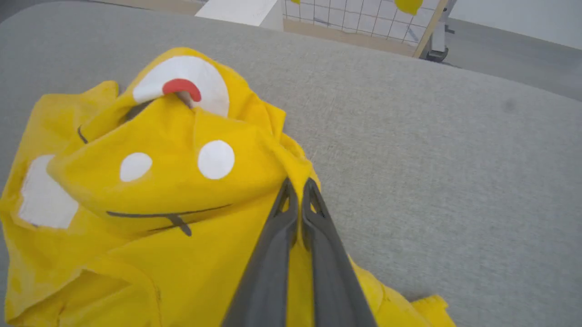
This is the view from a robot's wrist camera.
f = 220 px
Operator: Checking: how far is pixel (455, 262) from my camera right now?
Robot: 15.5 centimetres
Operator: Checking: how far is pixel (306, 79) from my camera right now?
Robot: 23.8 centimetres
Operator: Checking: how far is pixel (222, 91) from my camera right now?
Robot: 14.9 centimetres
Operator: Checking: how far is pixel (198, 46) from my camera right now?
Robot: 26.7 centimetres
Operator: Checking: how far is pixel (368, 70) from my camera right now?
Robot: 24.7 centimetres
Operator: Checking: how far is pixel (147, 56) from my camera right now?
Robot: 25.9 centimetres
